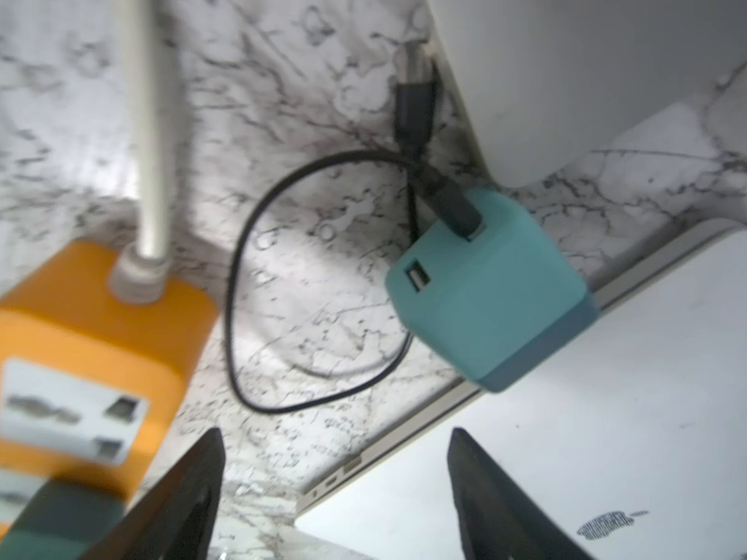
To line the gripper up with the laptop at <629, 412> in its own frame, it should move 12.5 cm to the right and 2.3 cm down.
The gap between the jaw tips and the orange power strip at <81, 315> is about 7.8 cm.
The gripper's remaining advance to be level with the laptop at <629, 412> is 3.4 cm.
